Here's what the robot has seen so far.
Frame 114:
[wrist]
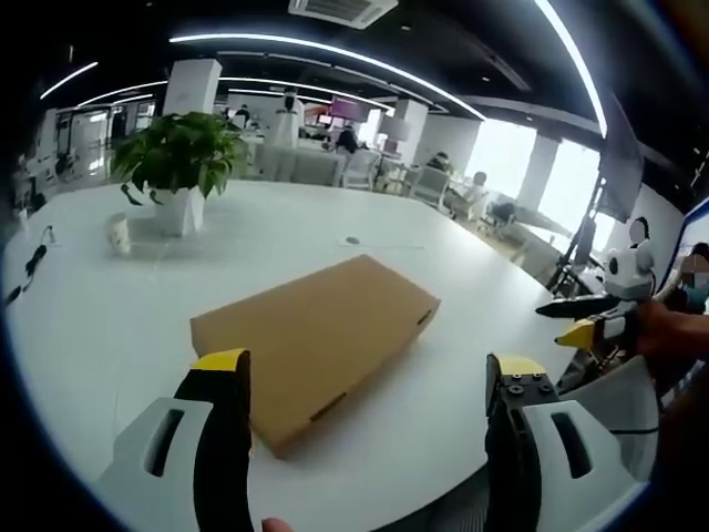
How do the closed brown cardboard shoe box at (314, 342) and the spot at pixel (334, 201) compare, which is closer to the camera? the closed brown cardboard shoe box at (314, 342)
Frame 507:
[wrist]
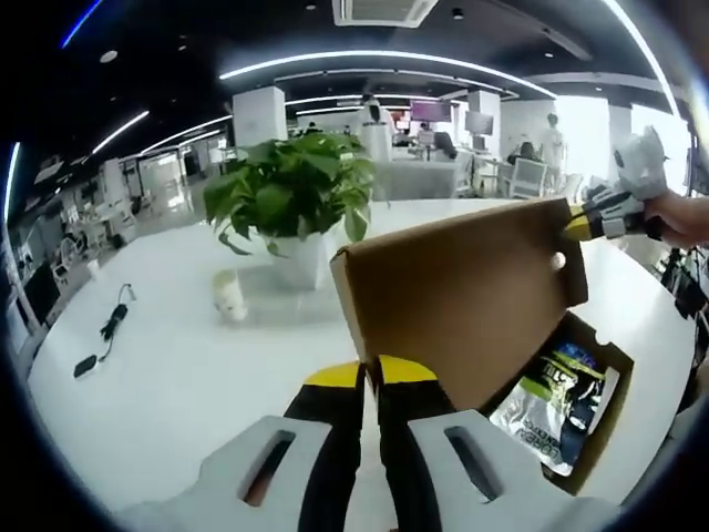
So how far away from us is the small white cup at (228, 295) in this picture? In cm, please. approximately 35.3 cm
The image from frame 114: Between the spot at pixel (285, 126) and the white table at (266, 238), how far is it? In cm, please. approximately 239.6 cm
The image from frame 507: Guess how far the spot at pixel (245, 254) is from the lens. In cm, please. approximately 46.5 cm
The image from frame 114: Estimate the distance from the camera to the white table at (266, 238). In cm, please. approximately 54.9 cm
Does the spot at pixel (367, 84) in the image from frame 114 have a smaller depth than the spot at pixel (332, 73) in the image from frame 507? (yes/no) no
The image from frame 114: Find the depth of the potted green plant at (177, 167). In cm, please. approximately 34.4 cm
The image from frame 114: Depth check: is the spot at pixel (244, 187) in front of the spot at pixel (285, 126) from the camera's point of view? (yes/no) yes
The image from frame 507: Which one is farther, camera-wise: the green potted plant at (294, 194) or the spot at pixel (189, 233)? the spot at pixel (189, 233)
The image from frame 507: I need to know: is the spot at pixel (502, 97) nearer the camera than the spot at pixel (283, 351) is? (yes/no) no
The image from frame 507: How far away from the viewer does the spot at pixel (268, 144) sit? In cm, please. approximately 33.6 cm
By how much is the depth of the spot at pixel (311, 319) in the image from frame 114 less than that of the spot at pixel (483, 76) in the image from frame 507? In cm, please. 357.0 cm
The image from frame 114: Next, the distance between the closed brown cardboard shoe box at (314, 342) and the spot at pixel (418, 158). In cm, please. approximately 727.4 cm
